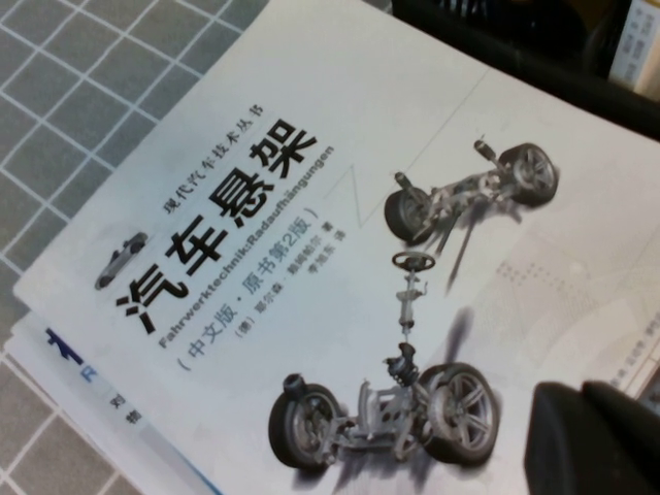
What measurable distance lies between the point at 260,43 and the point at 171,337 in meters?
0.137

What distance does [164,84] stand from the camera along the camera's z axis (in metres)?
0.350

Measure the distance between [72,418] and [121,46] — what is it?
22.5 cm

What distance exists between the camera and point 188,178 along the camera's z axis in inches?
10.20

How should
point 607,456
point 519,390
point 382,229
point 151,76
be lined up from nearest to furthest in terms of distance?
point 607,456, point 519,390, point 382,229, point 151,76

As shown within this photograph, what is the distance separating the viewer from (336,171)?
0.812 feet

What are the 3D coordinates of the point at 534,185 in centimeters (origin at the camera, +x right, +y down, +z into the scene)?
(7.6, -2.8, 23.0)

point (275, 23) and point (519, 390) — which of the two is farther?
point (275, 23)

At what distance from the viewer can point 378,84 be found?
0.261 metres

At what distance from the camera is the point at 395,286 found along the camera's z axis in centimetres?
22.4

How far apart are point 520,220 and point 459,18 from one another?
9.4 centimetres

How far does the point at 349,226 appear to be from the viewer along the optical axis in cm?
23.7

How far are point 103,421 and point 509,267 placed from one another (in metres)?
0.161

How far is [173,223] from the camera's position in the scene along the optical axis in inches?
9.92

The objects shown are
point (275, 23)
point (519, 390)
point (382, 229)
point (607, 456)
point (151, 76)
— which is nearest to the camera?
point (607, 456)

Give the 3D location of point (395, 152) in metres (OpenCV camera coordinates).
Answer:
(0.027, -0.043, 0.247)

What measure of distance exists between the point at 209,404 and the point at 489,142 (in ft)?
0.467

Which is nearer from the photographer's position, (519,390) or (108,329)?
(519,390)

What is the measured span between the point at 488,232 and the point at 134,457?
15.3cm

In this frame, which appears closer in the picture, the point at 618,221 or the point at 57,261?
the point at 618,221

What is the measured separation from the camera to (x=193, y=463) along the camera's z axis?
21.6cm

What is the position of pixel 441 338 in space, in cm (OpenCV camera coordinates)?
(3.9, 2.6, 21.3)

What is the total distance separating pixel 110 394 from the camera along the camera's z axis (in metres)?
0.240
